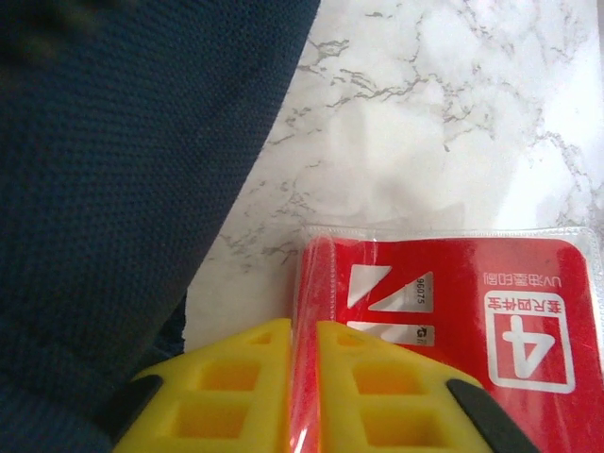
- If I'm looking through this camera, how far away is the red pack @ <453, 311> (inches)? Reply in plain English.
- The camera sees the red pack @ <453, 311> at a depth of 4.0 inches.
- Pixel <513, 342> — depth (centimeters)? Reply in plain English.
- From the lens, pixel <513, 342> is about 9.7 centimeters away.
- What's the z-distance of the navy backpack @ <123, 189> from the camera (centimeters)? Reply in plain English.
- In camera coordinates, the navy backpack @ <123, 189> has a depth of 5.8 centimeters.
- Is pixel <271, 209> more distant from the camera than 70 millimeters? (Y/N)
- Y
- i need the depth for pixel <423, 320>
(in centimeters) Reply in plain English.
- The depth of pixel <423, 320> is 10.3 centimeters.
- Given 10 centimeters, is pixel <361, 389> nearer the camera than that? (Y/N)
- Y
